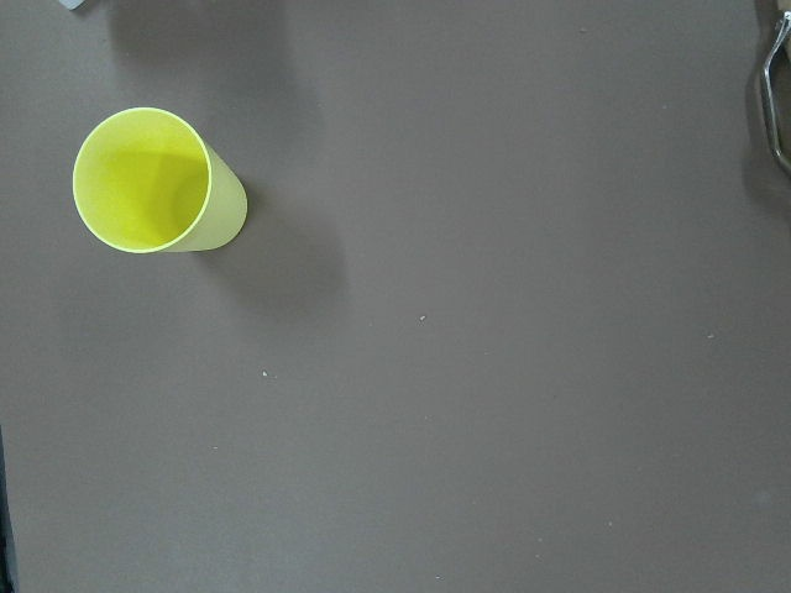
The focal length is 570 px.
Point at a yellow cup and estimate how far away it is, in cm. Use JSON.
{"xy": [155, 190], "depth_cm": 35.4}
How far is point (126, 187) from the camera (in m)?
0.328
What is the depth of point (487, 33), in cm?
35.7
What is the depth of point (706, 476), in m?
0.339
